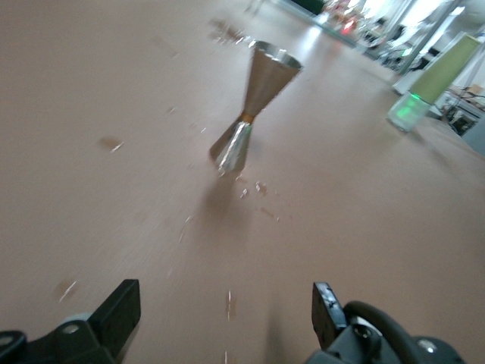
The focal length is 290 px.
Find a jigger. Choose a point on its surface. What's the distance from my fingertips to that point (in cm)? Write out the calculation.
Where the fingertips would meet: at (226, 296), depth ≈ 16.4 cm
Jigger: at (273, 67), depth ≈ 24.3 cm
Forward = object depth - fingertip depth = 24.3 - 16.4 = 7.9 cm
Right of the fingertips ≈ 3.4 cm
Down from the fingertips ≈ -15.9 cm
Straight-line distance = sqrt(forward^2 + right^2 + down^2) = sqrt(7.9^2 + 3.4^2 + (-15.9)^2) = 18.1 cm
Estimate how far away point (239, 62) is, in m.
0.582
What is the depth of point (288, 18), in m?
1.413
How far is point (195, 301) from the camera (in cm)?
18.8
